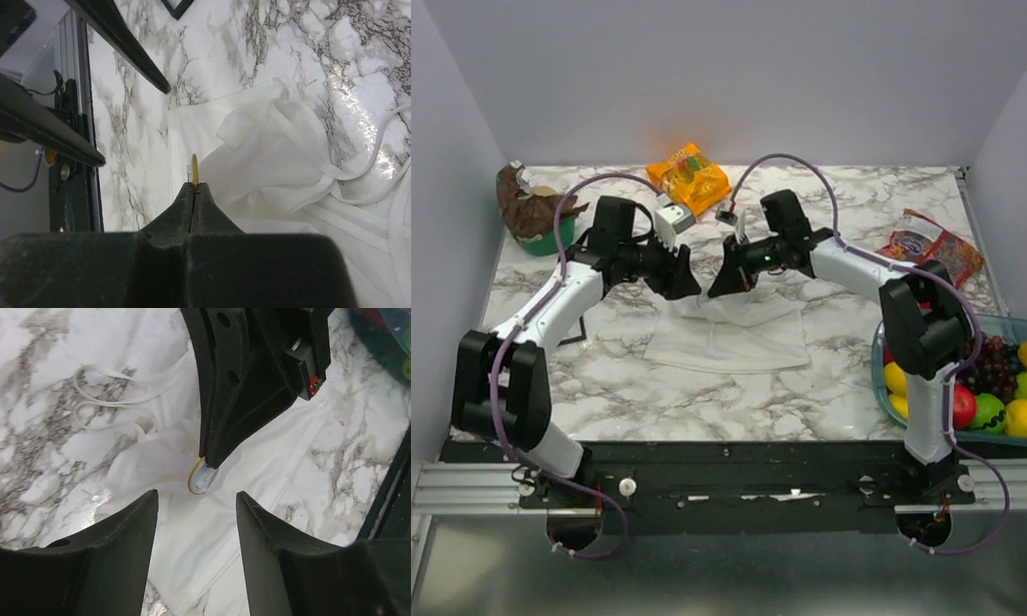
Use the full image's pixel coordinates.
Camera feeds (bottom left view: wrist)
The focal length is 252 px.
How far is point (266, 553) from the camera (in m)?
0.072
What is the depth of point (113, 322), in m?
0.292
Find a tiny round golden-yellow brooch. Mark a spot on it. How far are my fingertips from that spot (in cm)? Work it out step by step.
Where the fingertips would meet: pixel (196, 496), depth ≈ 14.9 cm
Tiny round golden-yellow brooch: pixel (199, 481), depth ≈ 19.6 cm
Forward = object depth - fingertip depth = 19.6 - 14.9 = 4.7 cm
Right of the fingertips ≈ 0.0 cm
Down from the fingertips ≈ -0.6 cm
Distance = sqrt(forward^2 + right^2 + down^2) = sqrt(4.7^2 + 0.0^2 + (-0.6)^2) = 4.7 cm
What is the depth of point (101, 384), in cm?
28.1
